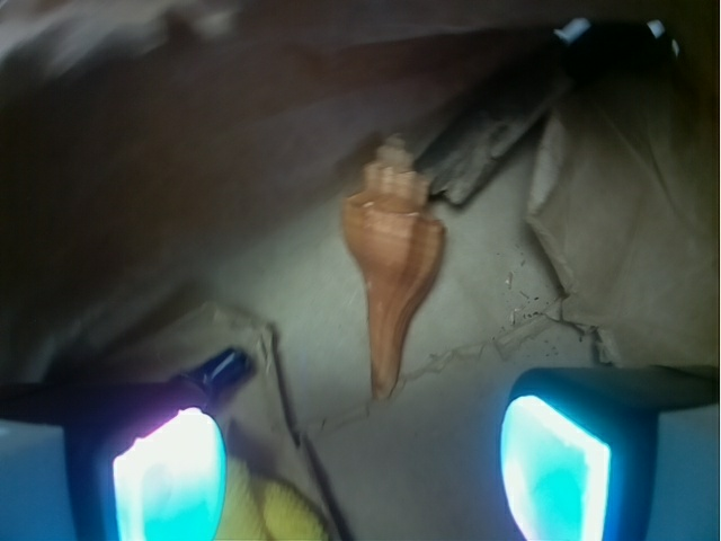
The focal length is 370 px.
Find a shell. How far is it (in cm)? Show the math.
Location: (393, 254)
Edges: (361, 272), (443, 257)
Apparent size = sqrt((443 - 361)^2 + (272 - 257)^2) = 83 px
Physical size: about 2.6 cm
Depth = focal length * physical size / apparent size = 370 * 2.6 / 83 = 11.6 cm
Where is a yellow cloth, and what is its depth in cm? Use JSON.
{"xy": [265, 513], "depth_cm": 11.0}
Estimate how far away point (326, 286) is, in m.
0.13
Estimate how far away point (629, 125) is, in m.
0.11
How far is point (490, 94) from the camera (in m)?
0.12
